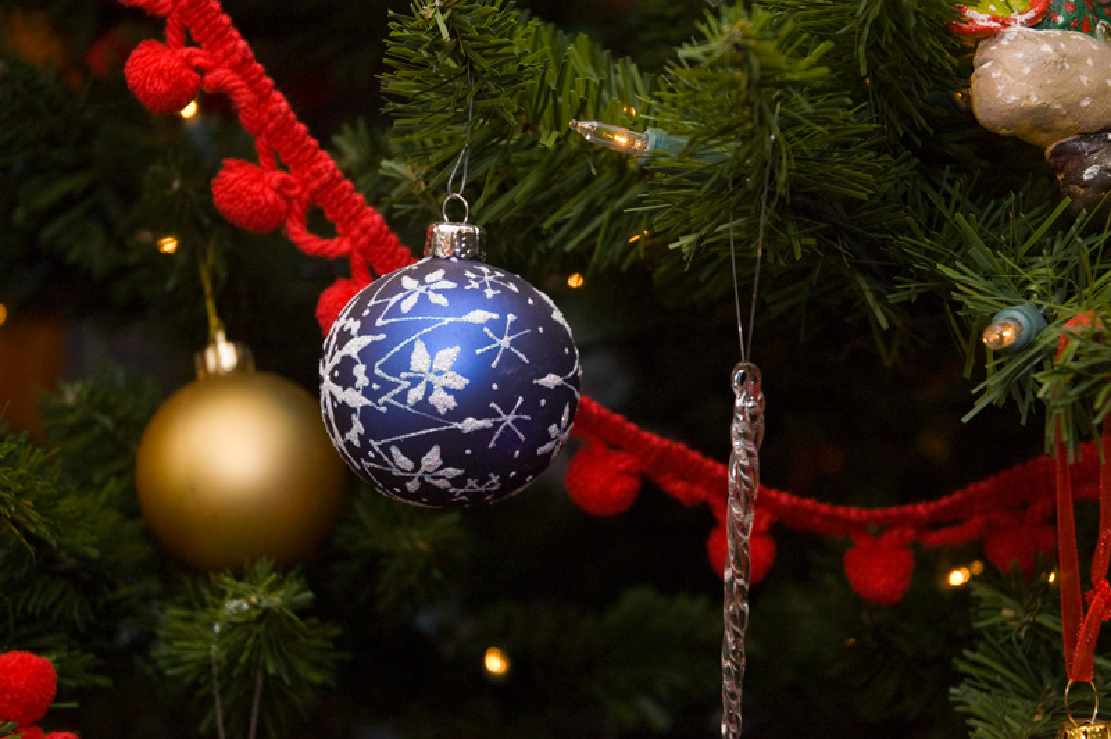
What's the gold ornament @ (239, 466)'s width?
Answer: 61mm
the depth at the string light @ (628, 138)?
Answer: 366mm
Say the depth of the gold ornament @ (239, 466).
Answer: 458mm
Please give distance of the gold ornament @ (239, 466) from the string light @ (628, 138).
Answer: 169mm
